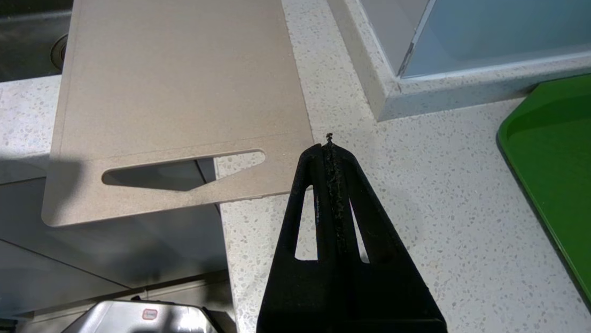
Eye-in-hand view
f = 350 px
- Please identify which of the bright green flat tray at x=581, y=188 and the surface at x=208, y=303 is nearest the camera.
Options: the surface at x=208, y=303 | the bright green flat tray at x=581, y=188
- the bright green flat tray at x=581, y=188
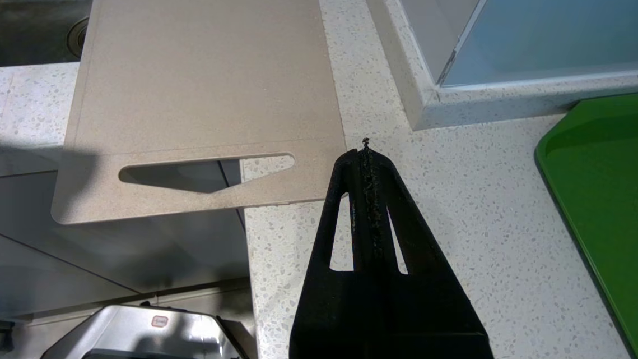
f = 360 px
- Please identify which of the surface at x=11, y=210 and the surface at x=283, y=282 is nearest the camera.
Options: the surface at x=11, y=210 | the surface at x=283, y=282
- the surface at x=283, y=282
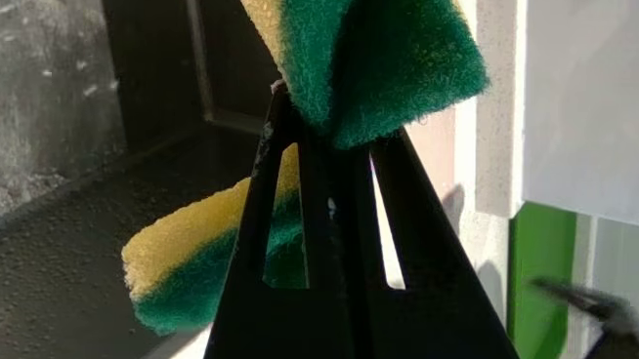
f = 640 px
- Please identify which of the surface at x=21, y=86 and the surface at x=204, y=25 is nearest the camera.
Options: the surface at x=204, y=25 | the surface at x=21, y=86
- the surface at x=21, y=86
